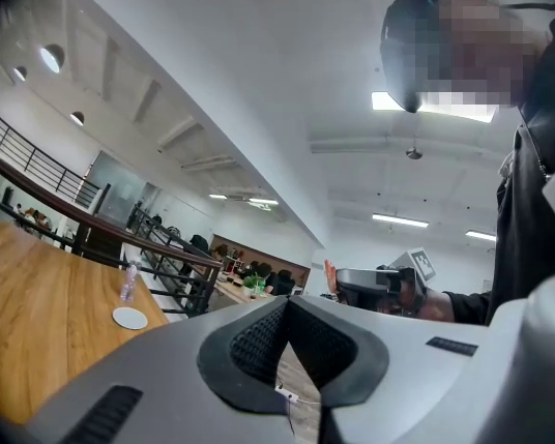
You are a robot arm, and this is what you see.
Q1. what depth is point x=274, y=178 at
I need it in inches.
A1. 73.8

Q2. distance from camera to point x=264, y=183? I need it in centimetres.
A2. 186.1

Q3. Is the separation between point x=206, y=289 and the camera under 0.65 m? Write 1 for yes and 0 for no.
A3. 0

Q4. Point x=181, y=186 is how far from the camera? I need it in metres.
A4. 5.802

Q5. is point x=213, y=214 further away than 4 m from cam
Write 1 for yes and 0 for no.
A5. 1

